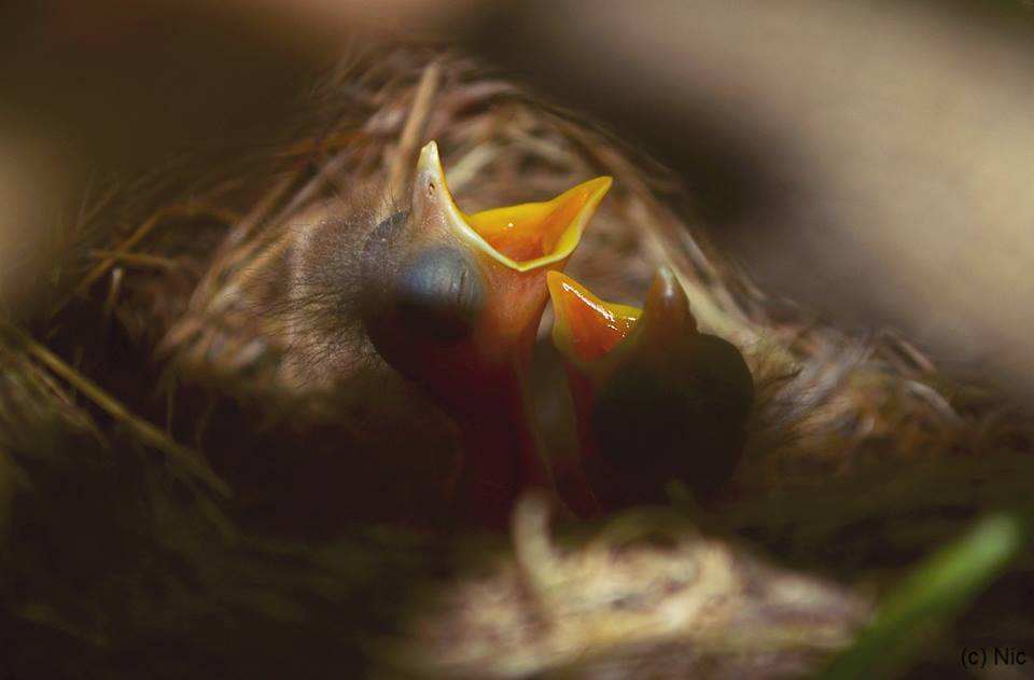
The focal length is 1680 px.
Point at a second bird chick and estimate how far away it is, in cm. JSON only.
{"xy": [650, 392], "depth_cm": 10.1}
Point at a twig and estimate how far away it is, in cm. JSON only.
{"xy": [414, 126], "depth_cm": 13.3}
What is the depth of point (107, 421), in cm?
11.5
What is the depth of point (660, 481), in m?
0.103
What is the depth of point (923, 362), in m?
0.117
